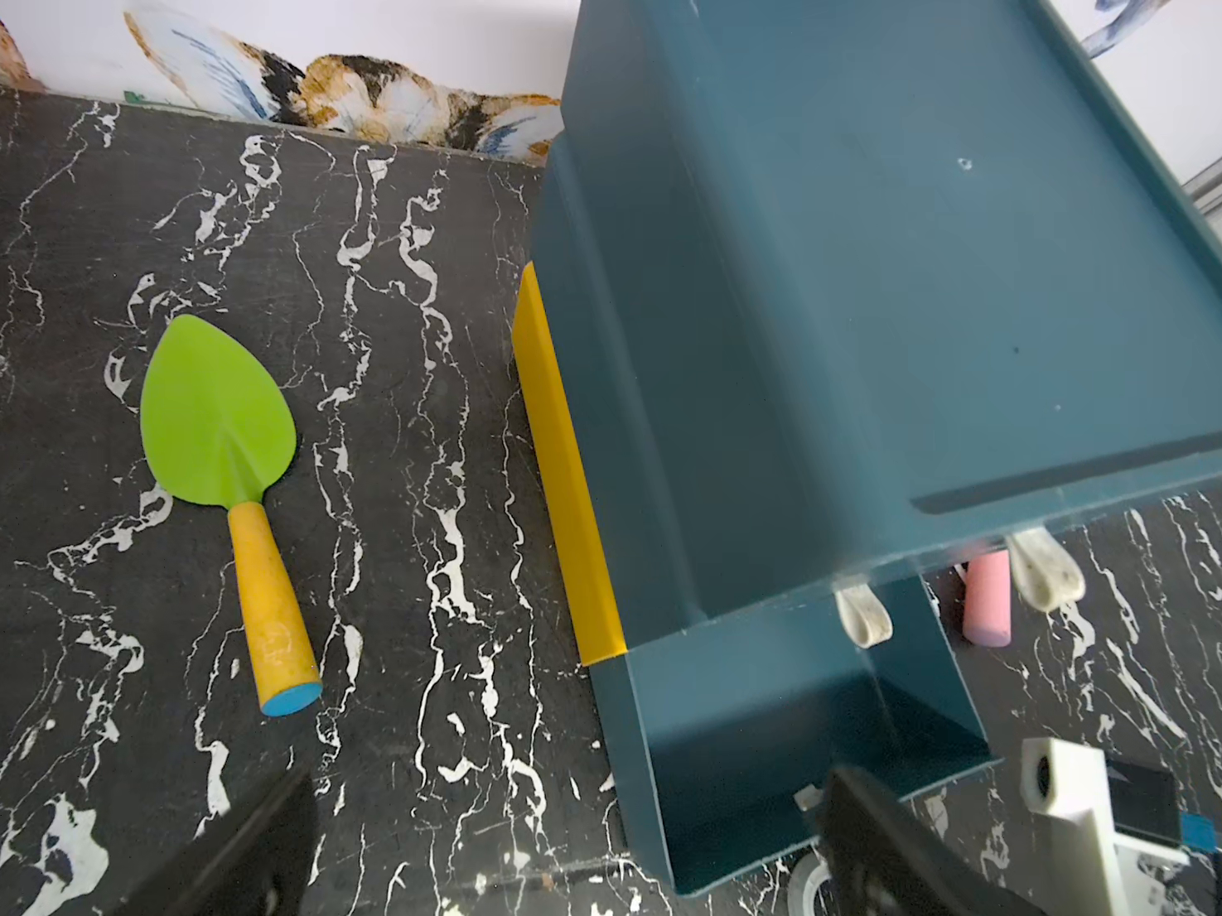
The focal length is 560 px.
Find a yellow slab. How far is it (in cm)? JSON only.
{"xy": [592, 605], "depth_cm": 26.5}
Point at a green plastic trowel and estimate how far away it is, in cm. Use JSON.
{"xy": [217, 419], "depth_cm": 30.3}
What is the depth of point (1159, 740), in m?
0.382
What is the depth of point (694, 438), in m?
0.163
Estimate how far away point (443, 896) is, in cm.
25.8
